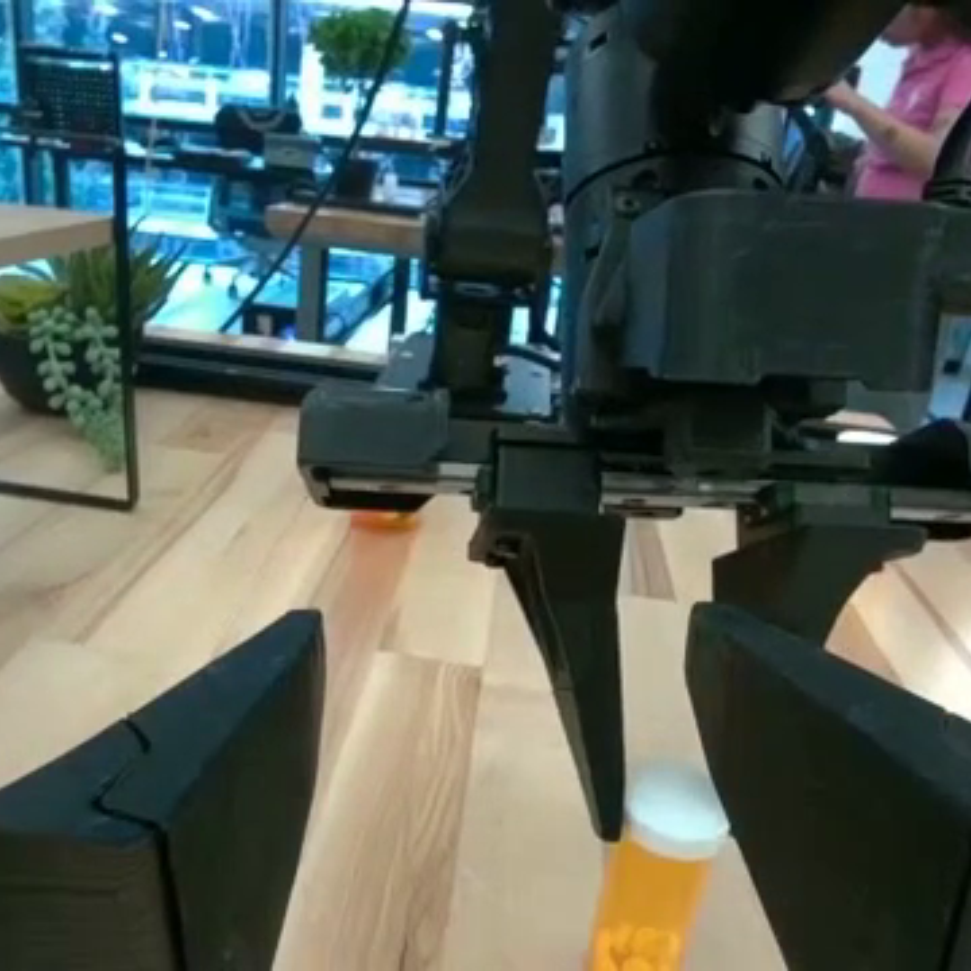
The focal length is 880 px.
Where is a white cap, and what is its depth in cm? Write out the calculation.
Location: (675, 818)
Edge pixels: (678, 767), (678, 859)
Apparent span = 859 - 767 = 92 px
Real span ~ 2.2 cm
Depth = focal length * real span / apparent span = 880 * 2.2 / 92 = 21.0 cm
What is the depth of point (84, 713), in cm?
30.2
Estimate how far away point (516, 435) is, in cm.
19.1
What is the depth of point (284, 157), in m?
3.448
